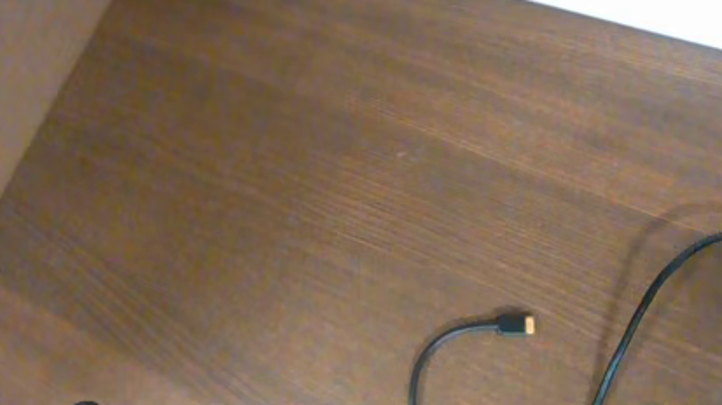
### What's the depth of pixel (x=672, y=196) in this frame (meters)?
0.420 m

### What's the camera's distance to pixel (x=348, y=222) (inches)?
19.1 in

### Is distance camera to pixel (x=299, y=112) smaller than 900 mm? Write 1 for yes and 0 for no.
1

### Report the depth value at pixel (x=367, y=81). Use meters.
0.524 m

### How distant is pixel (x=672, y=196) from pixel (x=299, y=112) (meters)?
0.323 m

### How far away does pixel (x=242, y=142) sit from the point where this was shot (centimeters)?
53.9 cm

